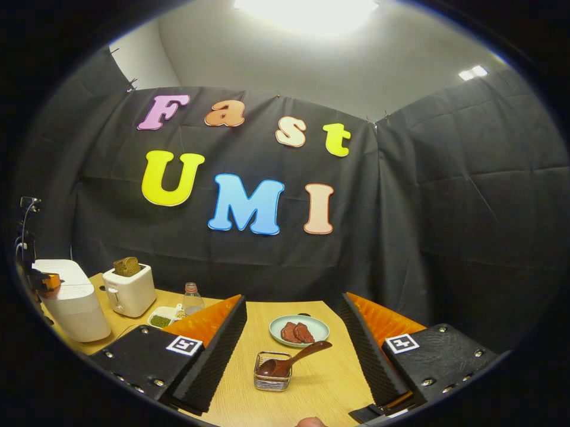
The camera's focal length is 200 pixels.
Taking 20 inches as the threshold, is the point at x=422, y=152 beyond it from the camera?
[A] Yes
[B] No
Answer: [A] Yes
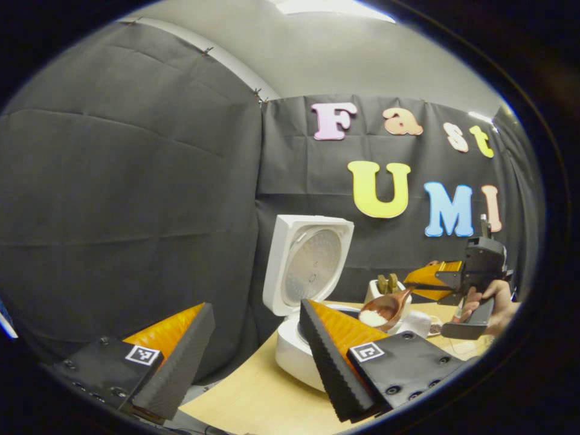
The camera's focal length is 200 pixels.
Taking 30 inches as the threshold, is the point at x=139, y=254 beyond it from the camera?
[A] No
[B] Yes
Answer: [A] No
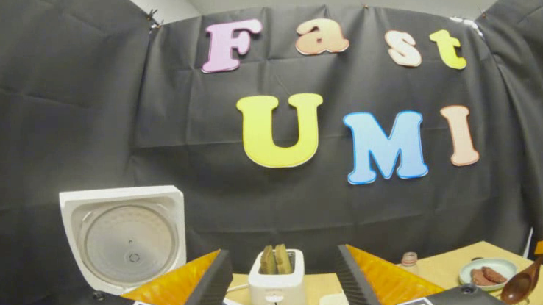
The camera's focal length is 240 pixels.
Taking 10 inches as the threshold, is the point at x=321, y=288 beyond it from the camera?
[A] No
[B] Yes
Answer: [B] Yes
